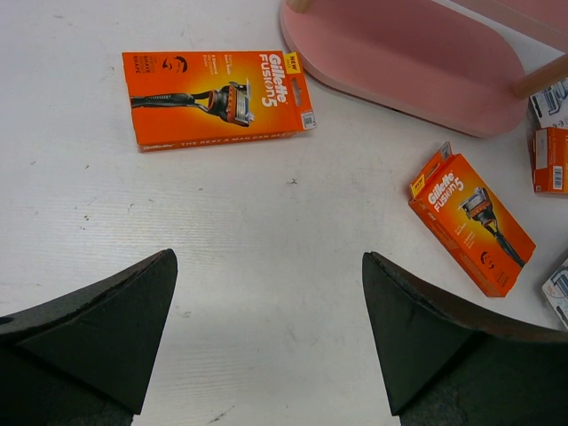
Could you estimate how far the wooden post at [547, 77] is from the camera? approx. 47.1 cm
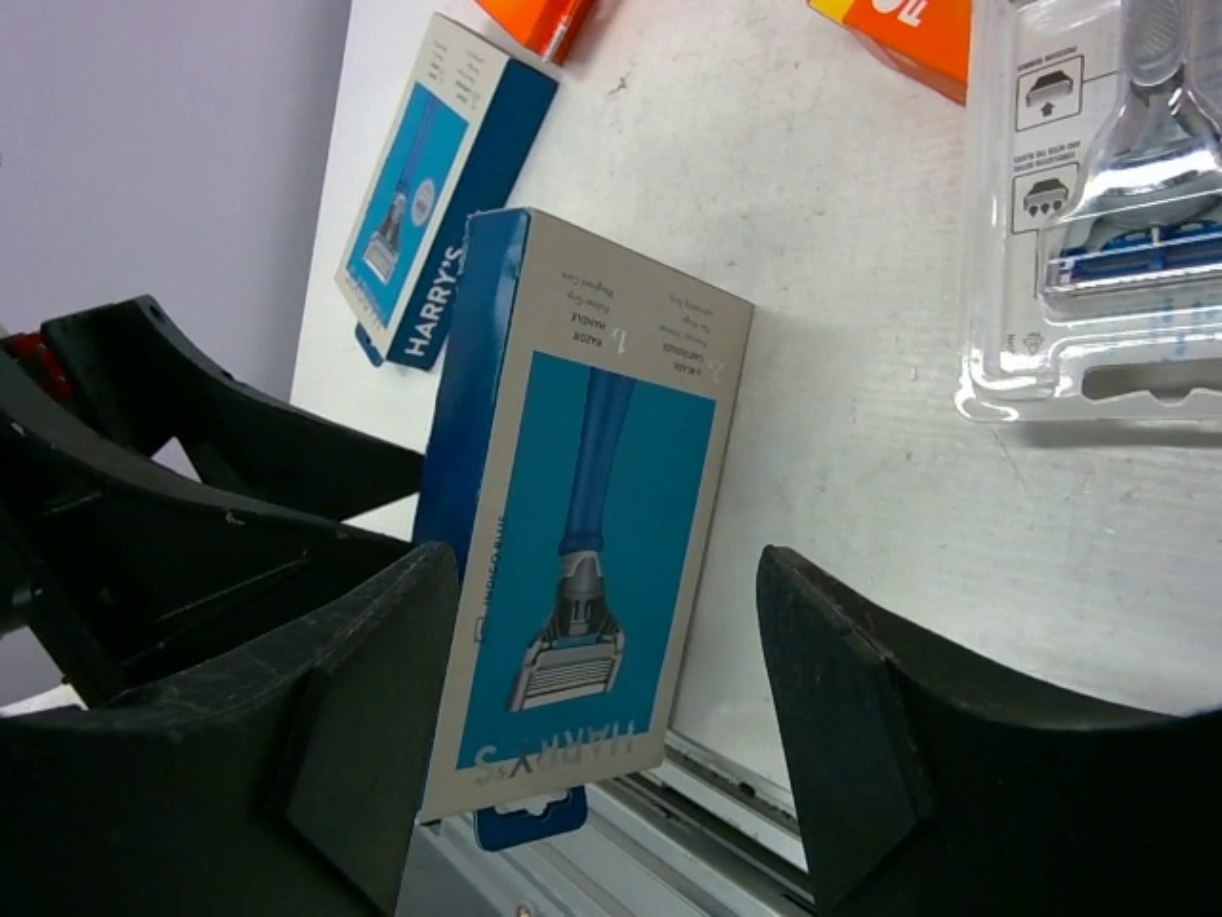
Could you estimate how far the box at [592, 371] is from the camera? approx. 25.1 cm
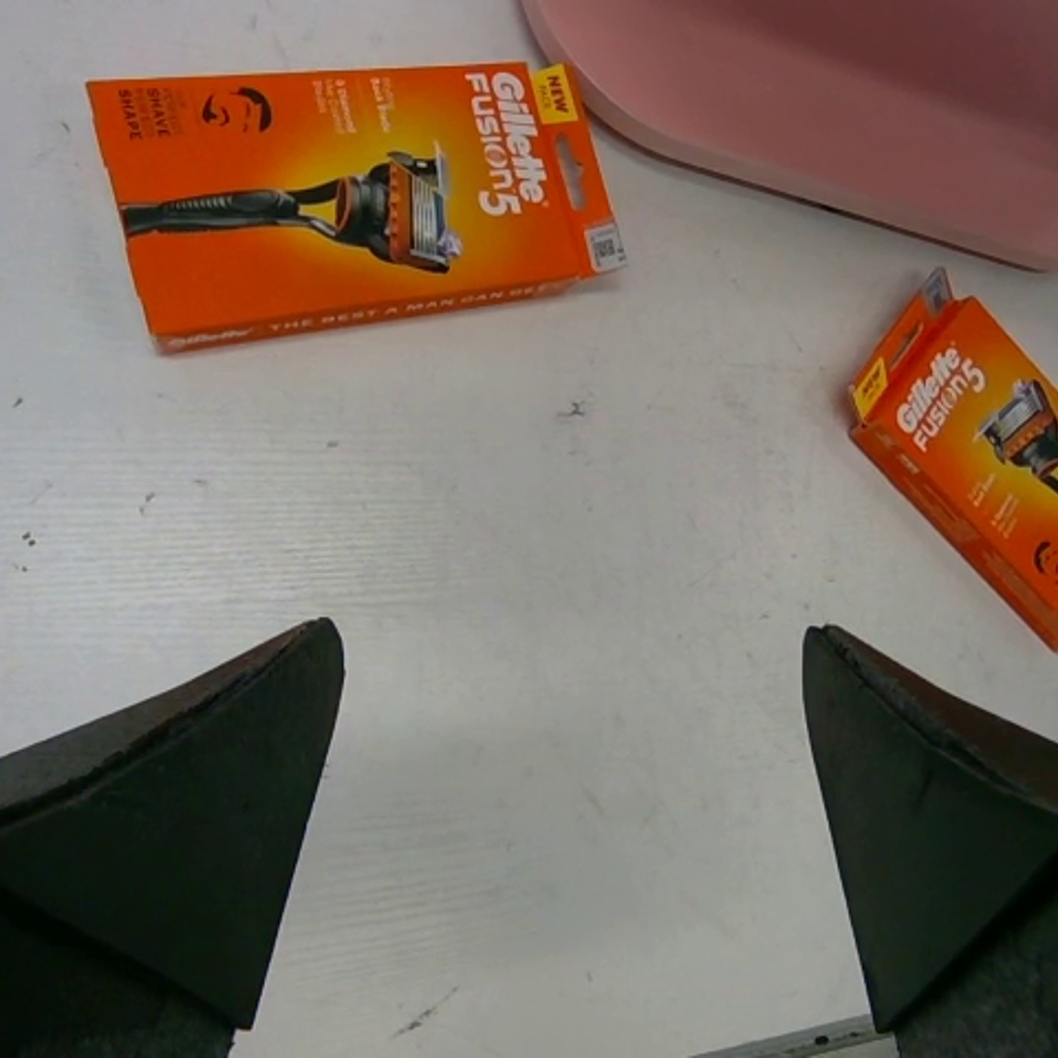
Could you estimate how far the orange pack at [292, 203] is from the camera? approx. 33.7 cm
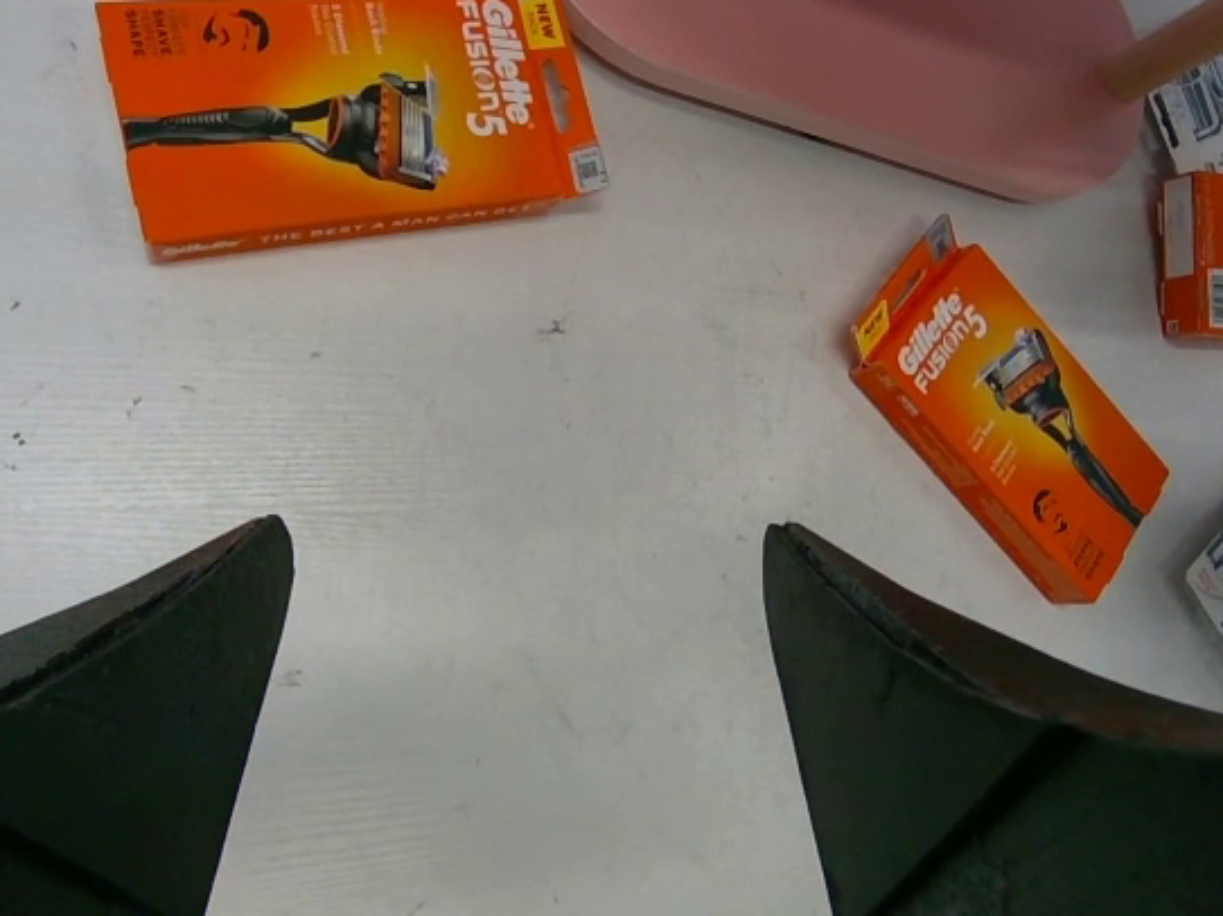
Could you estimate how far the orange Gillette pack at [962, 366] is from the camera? approx. 45.0 cm
